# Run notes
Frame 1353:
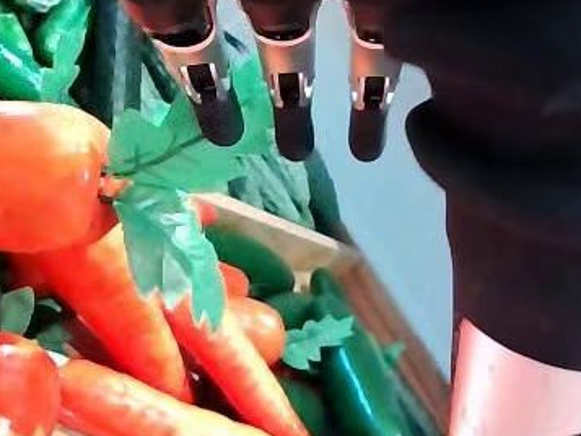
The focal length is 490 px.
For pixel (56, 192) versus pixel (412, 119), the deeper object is pixel (56, 192).
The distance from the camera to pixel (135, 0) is nine centimetres.
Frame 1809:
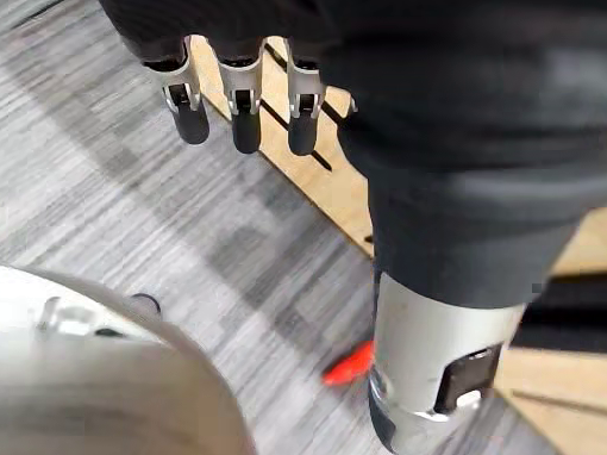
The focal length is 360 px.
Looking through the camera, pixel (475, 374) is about eight centimetres away.
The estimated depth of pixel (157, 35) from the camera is eight centimetres.
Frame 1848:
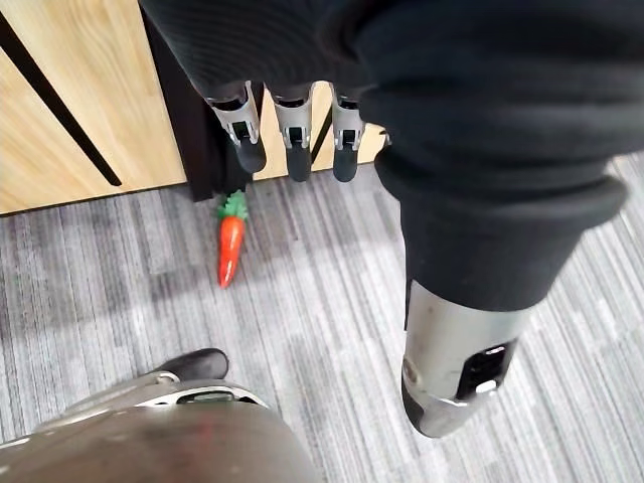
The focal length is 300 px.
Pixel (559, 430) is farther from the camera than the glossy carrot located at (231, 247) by ten centimetres.
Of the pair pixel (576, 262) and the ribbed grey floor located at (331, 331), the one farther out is pixel (576, 262).
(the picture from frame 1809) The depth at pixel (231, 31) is eight centimetres.
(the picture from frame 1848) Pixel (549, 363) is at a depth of seventy-four centimetres.
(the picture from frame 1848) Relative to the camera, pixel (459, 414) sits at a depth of nine centimetres.
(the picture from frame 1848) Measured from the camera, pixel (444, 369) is eight centimetres away.
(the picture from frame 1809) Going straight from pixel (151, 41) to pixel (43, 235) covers sixty-one centimetres.
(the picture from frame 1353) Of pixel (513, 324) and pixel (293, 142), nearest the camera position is pixel (513, 324).
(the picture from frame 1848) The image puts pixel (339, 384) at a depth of sixty-one centimetres.
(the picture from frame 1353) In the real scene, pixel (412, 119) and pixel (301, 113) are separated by ten centimetres, point to point.
